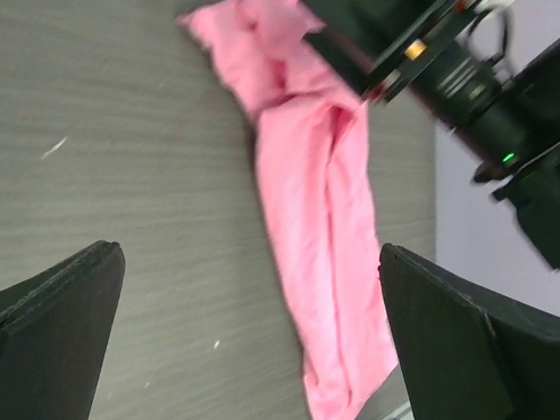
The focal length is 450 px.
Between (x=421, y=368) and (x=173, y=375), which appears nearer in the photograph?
(x=421, y=368)

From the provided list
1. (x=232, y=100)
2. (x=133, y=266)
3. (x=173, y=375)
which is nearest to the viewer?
(x=133, y=266)

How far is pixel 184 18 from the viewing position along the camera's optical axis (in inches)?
15.94

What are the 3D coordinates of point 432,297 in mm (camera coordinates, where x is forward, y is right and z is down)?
(107, 36, 21)

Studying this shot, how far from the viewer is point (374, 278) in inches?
25.54

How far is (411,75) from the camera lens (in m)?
0.332

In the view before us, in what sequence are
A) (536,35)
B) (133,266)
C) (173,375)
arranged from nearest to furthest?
1. (133,266)
2. (173,375)
3. (536,35)

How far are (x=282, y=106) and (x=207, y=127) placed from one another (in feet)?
0.297

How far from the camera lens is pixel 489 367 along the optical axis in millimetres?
82

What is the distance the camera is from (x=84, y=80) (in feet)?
1.111

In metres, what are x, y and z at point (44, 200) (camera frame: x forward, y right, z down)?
(0.319, -0.173, -0.007)

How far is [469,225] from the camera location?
815 millimetres

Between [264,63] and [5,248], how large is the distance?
11.86 inches

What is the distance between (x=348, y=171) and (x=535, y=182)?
0.941 feet

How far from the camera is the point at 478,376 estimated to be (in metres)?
0.086

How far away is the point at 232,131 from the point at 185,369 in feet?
0.777

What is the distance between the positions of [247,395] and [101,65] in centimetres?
35.7

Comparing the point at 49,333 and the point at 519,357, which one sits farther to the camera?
the point at 49,333

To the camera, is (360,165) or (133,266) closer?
(133,266)

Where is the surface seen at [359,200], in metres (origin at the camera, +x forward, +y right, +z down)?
(0.622, 0.109, -0.014)

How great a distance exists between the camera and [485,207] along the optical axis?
796 mm

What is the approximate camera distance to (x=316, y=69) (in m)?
0.480

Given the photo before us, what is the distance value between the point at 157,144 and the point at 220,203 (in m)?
0.091
